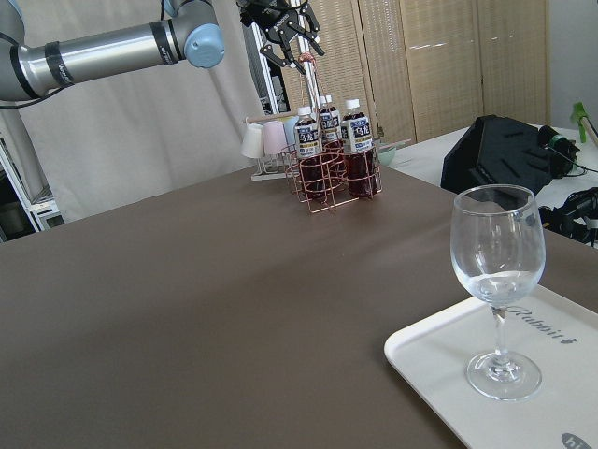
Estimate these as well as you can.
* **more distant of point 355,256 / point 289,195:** Point 289,195
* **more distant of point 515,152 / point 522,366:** Point 515,152
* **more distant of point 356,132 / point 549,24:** Point 549,24
